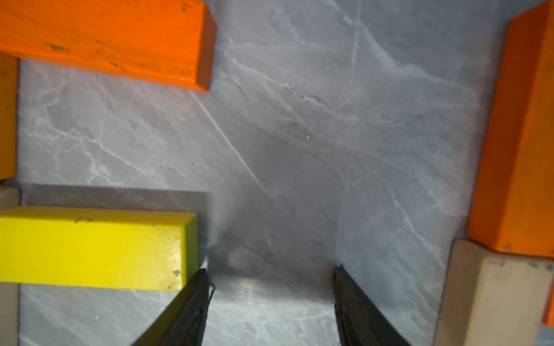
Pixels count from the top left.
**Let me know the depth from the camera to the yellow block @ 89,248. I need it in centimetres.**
9.0

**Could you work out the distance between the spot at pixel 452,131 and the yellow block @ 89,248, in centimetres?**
17.5

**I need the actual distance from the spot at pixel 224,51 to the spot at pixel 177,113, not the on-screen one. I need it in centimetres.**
3.5

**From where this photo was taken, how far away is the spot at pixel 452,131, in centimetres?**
9.0

